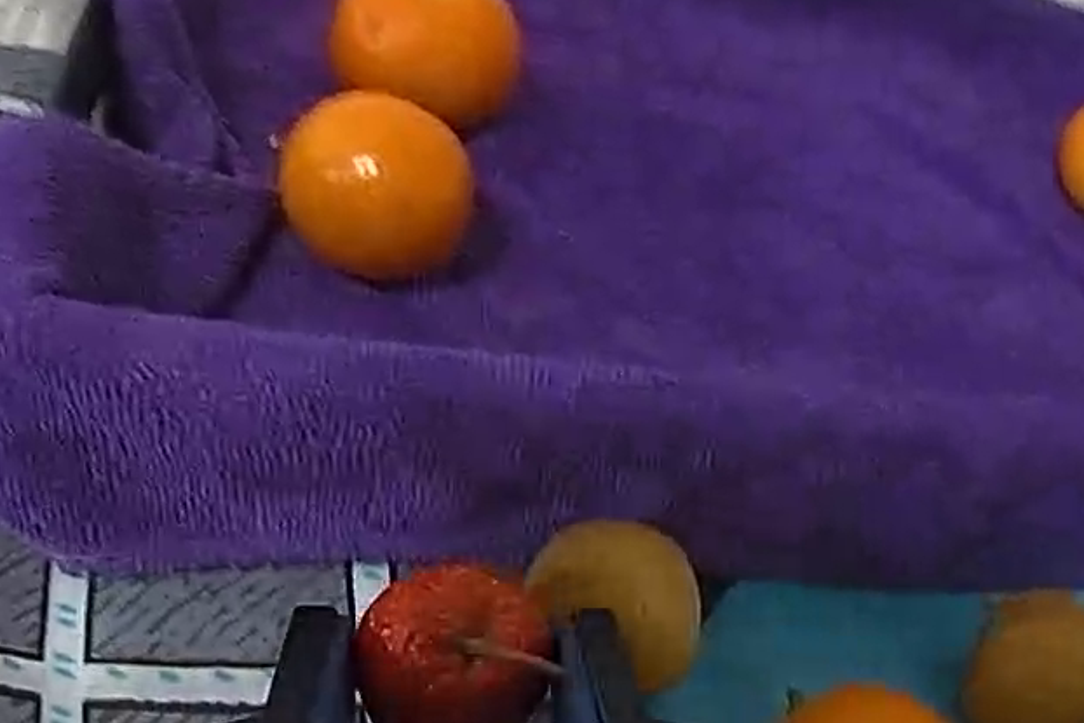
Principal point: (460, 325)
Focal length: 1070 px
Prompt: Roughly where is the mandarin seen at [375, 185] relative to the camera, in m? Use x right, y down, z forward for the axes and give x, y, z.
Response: (-0.012, -0.029, 0.169)

